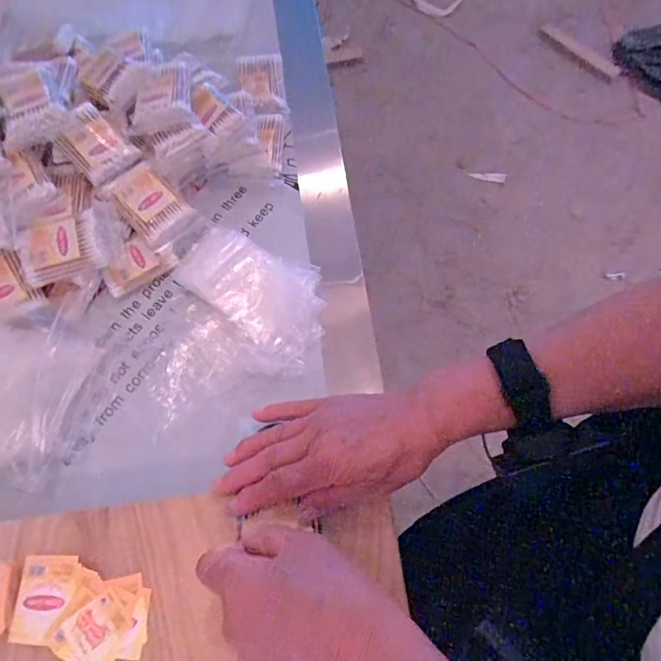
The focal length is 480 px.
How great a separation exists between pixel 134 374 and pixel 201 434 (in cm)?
9.0

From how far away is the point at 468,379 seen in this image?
331 millimetres

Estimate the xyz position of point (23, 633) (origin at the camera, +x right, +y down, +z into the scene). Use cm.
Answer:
(-20.9, 20.6, 32.8)

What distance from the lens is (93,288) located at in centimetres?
47.2

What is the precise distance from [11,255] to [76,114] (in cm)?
14.8

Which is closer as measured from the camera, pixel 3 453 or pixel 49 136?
pixel 3 453

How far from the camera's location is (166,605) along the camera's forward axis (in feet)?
1.101

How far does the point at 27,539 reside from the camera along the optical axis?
0.351 metres

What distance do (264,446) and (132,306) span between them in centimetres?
22.0

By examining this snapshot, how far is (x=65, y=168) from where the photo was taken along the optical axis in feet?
1.535

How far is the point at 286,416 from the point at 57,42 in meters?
0.490

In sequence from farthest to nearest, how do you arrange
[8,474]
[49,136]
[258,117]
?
[258,117] > [49,136] > [8,474]

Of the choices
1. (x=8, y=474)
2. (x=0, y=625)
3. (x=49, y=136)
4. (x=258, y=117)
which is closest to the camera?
(x=0, y=625)

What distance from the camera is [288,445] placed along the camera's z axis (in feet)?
1.134

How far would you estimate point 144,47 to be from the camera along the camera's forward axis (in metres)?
0.546

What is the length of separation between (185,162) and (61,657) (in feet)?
1.404

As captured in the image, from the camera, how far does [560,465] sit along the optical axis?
0.325 metres

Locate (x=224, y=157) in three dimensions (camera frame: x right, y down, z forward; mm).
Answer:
(-110, -180, 501)

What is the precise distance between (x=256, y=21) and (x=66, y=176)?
1.136 ft

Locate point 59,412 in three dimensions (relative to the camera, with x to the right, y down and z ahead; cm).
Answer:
(-23.7, 7.2, 42.3)

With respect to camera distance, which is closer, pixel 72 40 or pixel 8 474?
pixel 8 474

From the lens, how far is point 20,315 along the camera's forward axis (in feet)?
1.452
